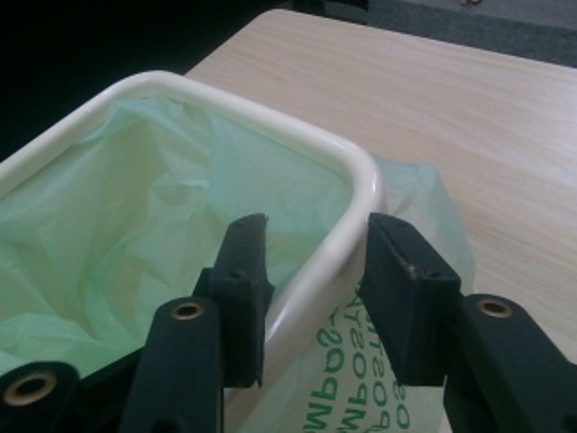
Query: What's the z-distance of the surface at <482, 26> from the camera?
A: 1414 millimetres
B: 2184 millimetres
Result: A
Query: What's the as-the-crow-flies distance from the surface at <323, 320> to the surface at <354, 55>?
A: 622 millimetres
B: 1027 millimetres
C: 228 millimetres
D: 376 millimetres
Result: D
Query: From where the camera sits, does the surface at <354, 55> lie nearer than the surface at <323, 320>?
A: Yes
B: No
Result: B
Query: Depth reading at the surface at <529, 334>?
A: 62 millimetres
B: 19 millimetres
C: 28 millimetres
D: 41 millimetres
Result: A
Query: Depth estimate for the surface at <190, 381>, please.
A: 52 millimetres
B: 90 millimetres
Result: A
